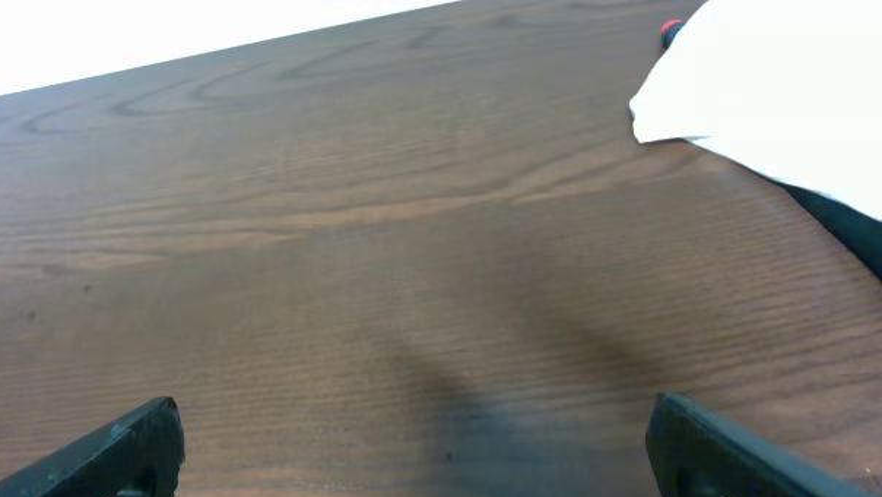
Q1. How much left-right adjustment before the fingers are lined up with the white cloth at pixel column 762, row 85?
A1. Right 242 millimetres

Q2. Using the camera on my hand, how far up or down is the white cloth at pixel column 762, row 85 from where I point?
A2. Up 47 millimetres

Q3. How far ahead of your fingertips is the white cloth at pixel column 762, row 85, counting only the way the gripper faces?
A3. 276 millimetres

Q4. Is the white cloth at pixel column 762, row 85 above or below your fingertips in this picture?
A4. Above

